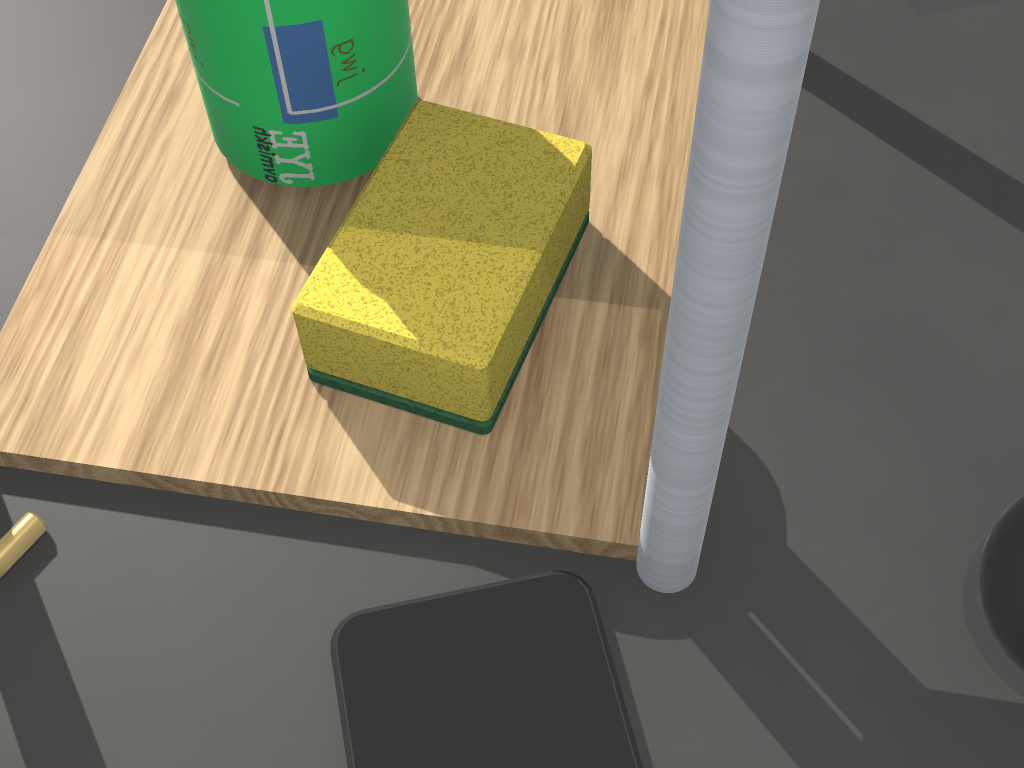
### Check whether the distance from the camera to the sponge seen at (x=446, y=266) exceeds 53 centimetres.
No

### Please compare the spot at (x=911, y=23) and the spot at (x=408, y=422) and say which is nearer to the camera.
The spot at (x=408, y=422)

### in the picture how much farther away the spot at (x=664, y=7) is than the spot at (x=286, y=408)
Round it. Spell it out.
Ten centimetres

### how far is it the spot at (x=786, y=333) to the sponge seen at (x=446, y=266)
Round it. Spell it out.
Eleven centimetres

